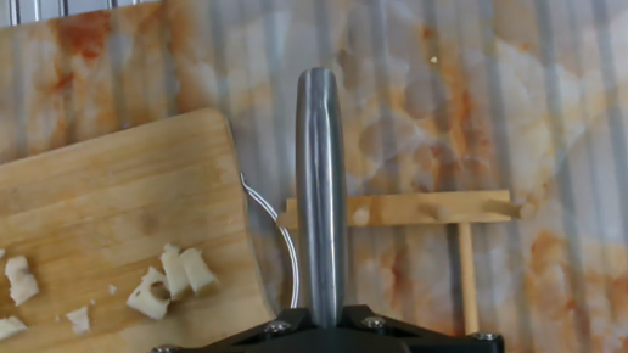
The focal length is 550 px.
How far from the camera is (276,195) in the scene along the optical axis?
412 millimetres

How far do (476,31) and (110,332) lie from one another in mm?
344

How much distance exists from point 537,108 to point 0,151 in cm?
40.8

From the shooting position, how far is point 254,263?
0.398 metres

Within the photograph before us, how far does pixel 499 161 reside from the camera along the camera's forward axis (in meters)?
0.394

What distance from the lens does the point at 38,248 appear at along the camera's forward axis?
0.411m

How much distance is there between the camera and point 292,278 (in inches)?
16.01

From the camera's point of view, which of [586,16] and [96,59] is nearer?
[586,16]

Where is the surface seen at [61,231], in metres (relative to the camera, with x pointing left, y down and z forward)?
(0.184, 0.040, 0.410)

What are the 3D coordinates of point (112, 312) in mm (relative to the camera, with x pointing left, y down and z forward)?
(145, 98, 403)

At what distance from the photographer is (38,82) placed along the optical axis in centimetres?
43.5

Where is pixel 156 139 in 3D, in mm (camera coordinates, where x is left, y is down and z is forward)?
(115, -27, 405)

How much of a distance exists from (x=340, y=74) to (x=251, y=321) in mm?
192

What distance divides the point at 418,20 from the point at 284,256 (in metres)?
0.201

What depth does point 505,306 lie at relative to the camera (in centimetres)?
39.0

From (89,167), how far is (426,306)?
26.6cm

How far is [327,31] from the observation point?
41.2 cm

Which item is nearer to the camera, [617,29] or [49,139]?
[617,29]

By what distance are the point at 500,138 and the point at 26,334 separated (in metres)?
0.373

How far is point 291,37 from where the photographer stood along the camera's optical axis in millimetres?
415
